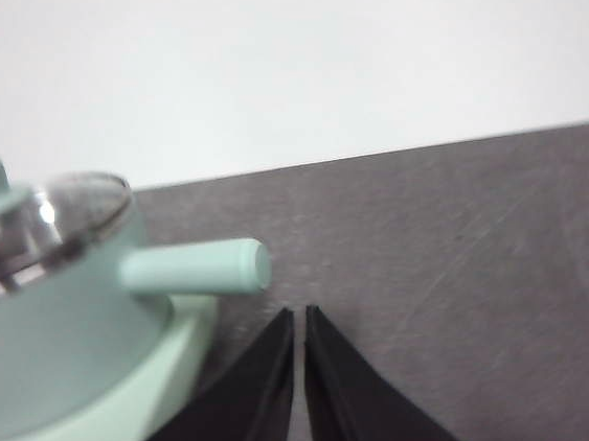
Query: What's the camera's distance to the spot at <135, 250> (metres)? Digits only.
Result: 0.281
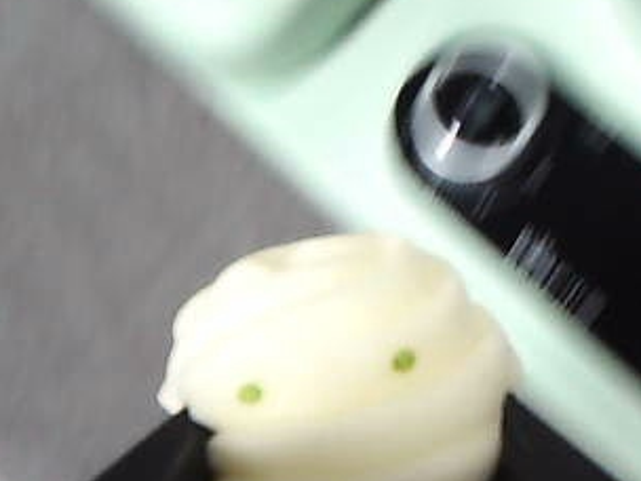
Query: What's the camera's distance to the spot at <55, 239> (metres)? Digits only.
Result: 0.343
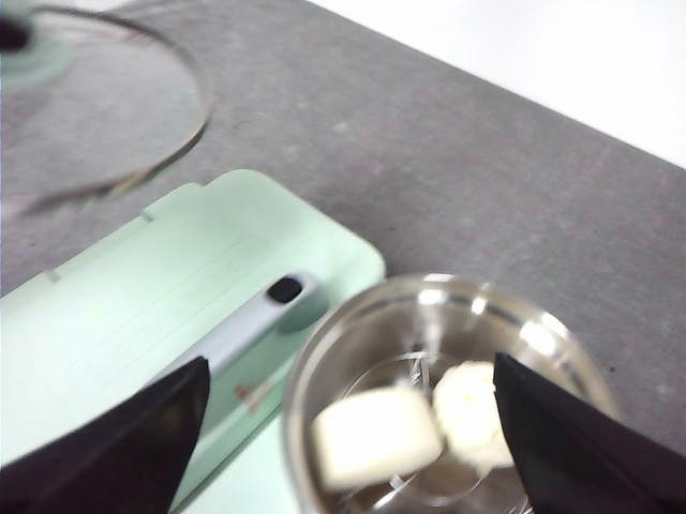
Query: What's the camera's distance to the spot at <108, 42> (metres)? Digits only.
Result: 0.259
